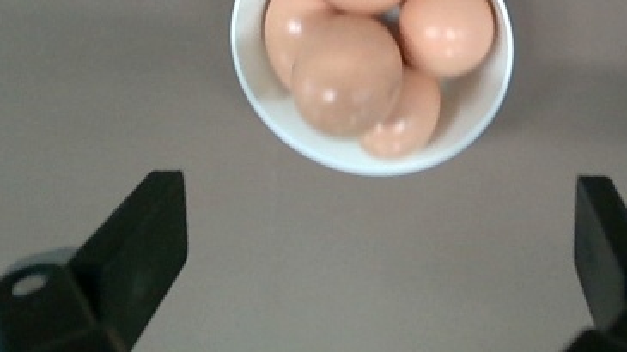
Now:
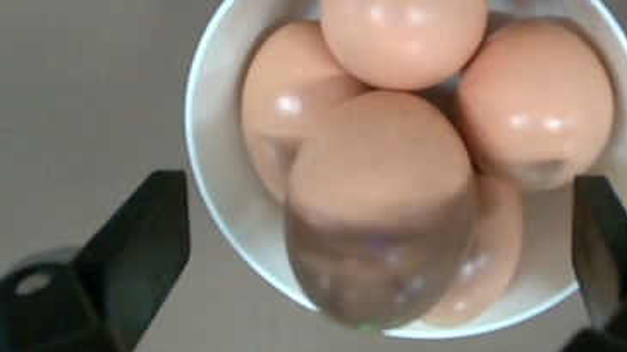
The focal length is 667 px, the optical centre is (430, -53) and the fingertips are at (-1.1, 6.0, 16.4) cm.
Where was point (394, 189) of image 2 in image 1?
[352, 60]
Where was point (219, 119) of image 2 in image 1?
[251, 34]
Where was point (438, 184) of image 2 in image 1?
[379, 59]
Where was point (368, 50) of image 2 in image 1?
out of view
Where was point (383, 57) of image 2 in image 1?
out of view
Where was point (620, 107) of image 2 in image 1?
[498, 30]
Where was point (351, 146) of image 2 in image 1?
[329, 40]
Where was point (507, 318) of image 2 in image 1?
[425, 158]
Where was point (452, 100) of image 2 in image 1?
[396, 25]
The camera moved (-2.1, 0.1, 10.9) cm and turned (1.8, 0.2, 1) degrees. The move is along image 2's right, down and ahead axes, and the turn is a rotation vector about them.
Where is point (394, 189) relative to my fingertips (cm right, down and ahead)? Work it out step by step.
Match in image 1: (352, 60)
Lens distortion: small
Without the rotation = (352, 60) rotated by (-1.8, -0.2, -1) degrees = (351, 83)
Shift in y = 83 - 189 = -106 px
Pixels from centre = 83 - (-53) = 136 px
Depth = (focal length · move down - pixels from centre · move ahead) / shift = (667 · 0.1 - 136 · 10.9) / (-106) = (66.7 - 1482.4) / (-106) = -1415.7 / (-106) = 13.4 cm
Right of the camera = (x - centre x) · depth / focal length = (394 - 430) · 13.4 / 667 = -0.7 cm
Down from the camera = (y - centre y) · depth / focal length = (189 - (-53)) · 13.4 / 667 = 4.9 cm
Offset = (right, down, depth) - fingertips = (-0.7, 4.9, 13.4) - (-1.1, 6.0, 16.4) = (0.4, -1.1, -3.0) cm
If I closed now, would that point be between the fingertips? maybe
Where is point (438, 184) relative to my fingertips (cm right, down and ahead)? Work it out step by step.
Match in image 1: (379, 59)
Lens distortion: small
Without the rotation = (379, 59) rotated by (-1.8, -0.2, -1) degrees = (379, 82)
Shift in y = 82 - 184 = -102 px
Pixels from centre = 82 - (-53) = 135 px
Depth = (focal length · move down - pixels from centre · move ahead) / shift = (667 · 0.1 - 135 · 10.9) / (-102) = (66.7 - 1471.5) / (-102) = -1404.8 / (-102) = 13.8 cm
Right of the camera = (x - centre x) · depth / focal length = (438 - 430) · 13.8 / 667 = 0.2 cm
Down from the camera = (y - centre y) · depth / focal length = (184 - (-53)) · 13.8 / 667 = 4.9 cm
Offset = (right, down, depth) - fingertips = (0.2, 4.9, 13.8) - (-1.1, 6.0, 16.4) = (1.3, -1.1, -2.6) cm
If I closed now, would that point be between the fingertips? maybe
